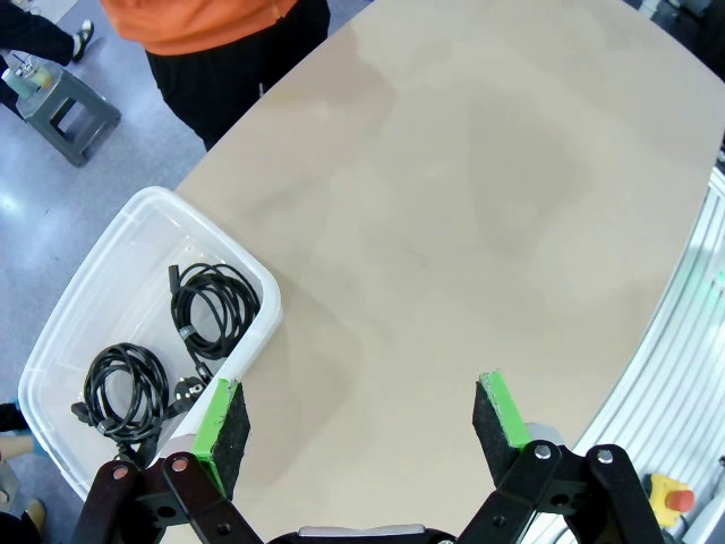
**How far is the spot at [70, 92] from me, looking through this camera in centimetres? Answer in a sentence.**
The photo places the spot at [70, 92] at a depth of 129.0 cm.

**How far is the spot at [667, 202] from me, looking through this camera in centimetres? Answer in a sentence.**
The photo places the spot at [667, 202] at a depth of 45.8 cm.

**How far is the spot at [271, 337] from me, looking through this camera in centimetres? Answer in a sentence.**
The photo places the spot at [271, 337] at a depth of 46.6 cm.

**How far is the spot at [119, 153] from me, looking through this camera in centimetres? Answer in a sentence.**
The photo places the spot at [119, 153] at a depth of 157.4 cm.

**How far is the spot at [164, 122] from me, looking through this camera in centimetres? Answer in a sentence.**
The photo places the spot at [164, 122] at a depth of 157.7 cm.

